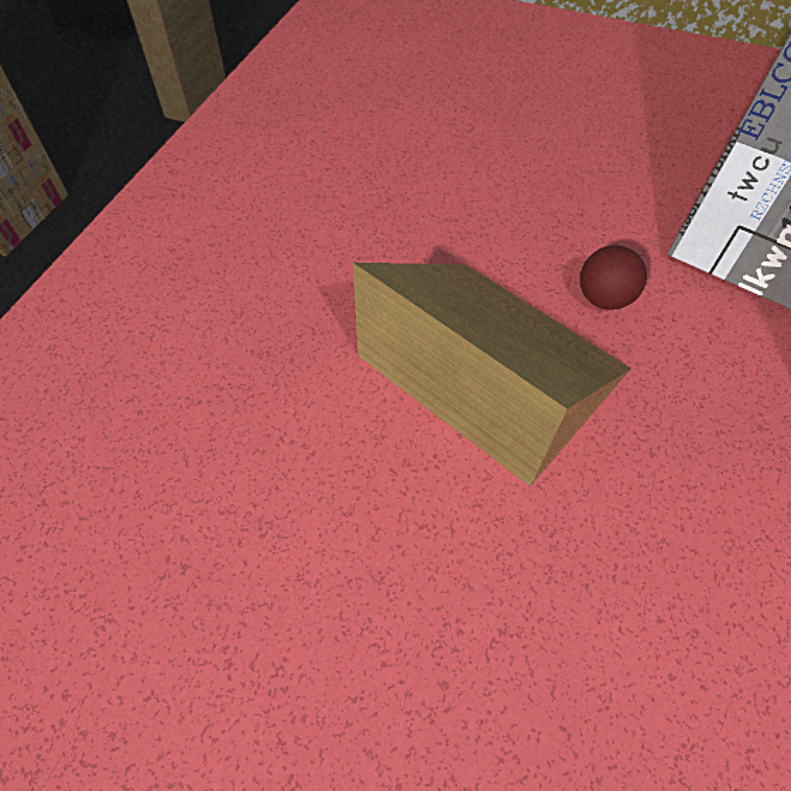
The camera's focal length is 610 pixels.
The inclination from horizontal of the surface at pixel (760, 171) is 64 deg.
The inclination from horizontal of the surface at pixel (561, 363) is 37 deg.
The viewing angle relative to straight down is 33 deg.
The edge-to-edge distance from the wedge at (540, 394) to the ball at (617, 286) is 0.017 meters.
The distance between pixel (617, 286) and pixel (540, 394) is 0.105 meters.
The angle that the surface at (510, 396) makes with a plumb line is 0 deg.
